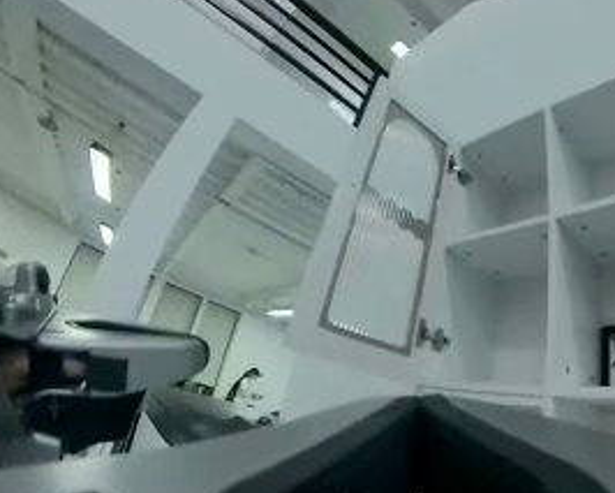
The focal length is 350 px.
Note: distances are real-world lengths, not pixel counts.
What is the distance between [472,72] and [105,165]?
2.969 m

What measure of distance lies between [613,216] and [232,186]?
276.6 cm

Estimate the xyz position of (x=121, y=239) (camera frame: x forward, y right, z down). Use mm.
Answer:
(1556, -827, -24)

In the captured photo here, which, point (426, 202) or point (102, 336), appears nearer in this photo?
point (102, 336)

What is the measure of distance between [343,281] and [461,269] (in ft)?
1.107

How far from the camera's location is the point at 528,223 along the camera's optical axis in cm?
57.3

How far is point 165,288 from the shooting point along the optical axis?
667.3 cm

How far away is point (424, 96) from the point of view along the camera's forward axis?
6.015ft

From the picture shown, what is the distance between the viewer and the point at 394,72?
2.532m

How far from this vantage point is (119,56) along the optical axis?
73.02 inches

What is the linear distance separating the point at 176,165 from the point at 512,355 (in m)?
1.631

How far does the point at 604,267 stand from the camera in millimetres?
588

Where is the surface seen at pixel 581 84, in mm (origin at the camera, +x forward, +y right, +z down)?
(839, 868, -543)

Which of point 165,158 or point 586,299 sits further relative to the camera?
point 165,158

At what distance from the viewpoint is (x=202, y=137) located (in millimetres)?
1790

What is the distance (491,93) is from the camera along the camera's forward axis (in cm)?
127.0

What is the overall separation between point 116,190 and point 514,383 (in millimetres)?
4616

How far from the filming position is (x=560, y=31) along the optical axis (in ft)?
3.389

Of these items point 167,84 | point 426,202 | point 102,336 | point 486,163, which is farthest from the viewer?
point 167,84

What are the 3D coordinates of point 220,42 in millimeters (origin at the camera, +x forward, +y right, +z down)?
(1901, -553, -1152)

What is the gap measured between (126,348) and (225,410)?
0.972 m

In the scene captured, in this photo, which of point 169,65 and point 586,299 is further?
point 169,65

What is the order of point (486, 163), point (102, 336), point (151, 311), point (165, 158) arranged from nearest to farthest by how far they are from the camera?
point (102, 336), point (486, 163), point (165, 158), point (151, 311)
